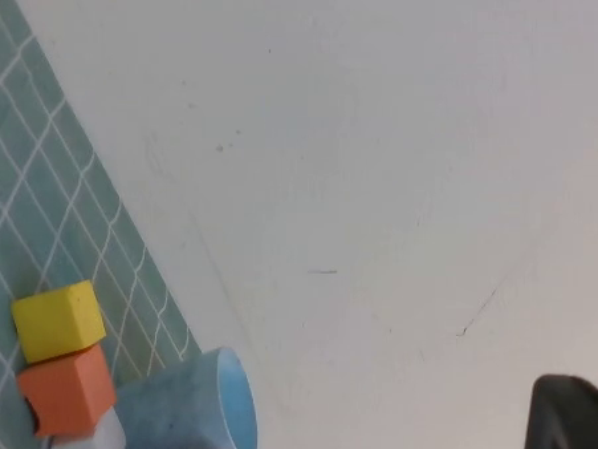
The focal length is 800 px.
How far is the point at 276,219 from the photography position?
2.221 ft

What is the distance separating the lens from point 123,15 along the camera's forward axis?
0.572 meters

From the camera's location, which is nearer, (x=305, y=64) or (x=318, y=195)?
(x=305, y=64)

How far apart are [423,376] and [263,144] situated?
0.298 m

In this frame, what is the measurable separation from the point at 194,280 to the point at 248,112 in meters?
0.174

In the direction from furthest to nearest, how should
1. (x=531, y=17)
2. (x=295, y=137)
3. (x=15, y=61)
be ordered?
(x=295, y=137)
(x=531, y=17)
(x=15, y=61)

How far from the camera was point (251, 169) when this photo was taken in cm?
64.8

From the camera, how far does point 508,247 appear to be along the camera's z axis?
70.0 centimetres

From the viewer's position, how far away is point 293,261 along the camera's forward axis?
70.3 cm

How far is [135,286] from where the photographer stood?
0.640 meters

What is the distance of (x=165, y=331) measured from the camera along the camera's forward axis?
68.3cm

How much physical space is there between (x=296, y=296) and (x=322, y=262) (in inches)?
1.77

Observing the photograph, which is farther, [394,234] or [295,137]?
[394,234]

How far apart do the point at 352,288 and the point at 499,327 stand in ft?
0.481

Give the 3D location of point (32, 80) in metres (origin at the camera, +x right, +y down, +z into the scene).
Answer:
(-0.181, -0.098, 0.551)

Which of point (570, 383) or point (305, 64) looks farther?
point (305, 64)

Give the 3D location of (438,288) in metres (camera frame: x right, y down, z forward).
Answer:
(0.124, 0.058, 0.723)

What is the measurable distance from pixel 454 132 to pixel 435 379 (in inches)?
10.67

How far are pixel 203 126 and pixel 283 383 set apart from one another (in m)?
0.287

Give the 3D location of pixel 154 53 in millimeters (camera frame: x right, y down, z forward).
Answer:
(-105, -124, 589)

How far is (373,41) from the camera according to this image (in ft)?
1.935

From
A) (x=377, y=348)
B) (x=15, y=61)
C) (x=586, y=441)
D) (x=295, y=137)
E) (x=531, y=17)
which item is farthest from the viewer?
(x=377, y=348)

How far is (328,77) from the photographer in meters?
0.605
